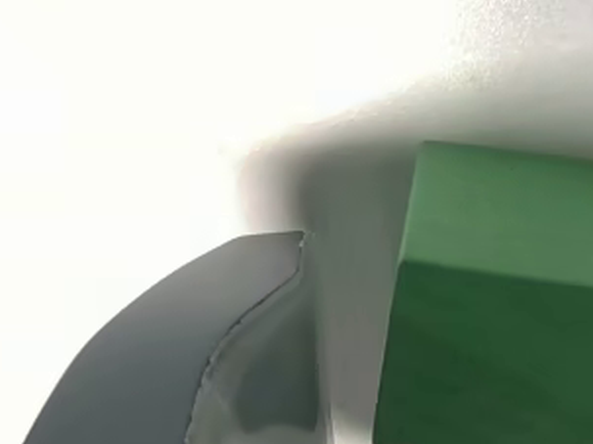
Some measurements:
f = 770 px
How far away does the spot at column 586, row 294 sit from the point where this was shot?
About 0.104 metres.
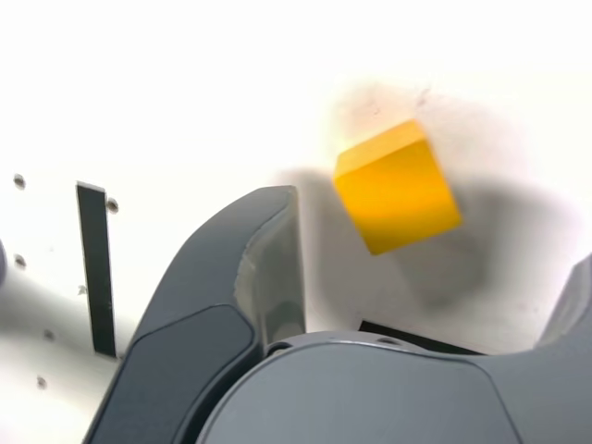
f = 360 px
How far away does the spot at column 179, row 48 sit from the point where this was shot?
About 0.173 metres.
